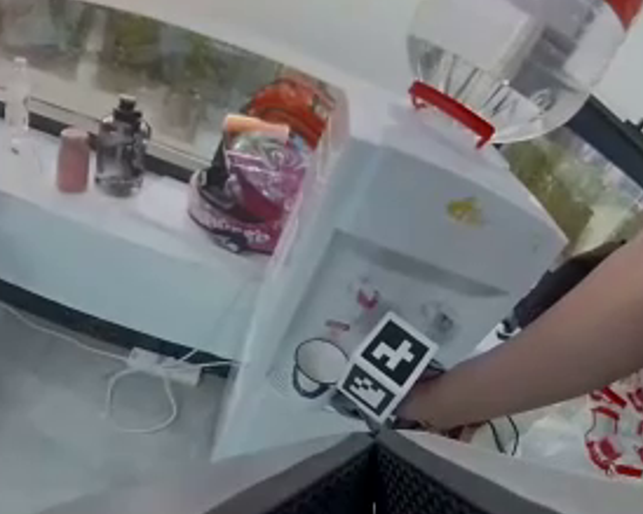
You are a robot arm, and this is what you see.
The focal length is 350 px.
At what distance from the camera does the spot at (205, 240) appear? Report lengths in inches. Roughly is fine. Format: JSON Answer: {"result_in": 32}
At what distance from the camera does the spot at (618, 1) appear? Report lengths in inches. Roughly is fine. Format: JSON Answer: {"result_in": 9}
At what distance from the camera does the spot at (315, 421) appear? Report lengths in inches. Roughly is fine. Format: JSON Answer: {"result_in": 24}
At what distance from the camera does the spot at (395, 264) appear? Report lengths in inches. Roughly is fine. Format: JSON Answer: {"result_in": 17}
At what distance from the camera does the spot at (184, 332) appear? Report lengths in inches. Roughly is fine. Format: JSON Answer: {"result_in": 35}
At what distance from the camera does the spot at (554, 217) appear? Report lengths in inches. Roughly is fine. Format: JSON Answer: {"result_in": 44}
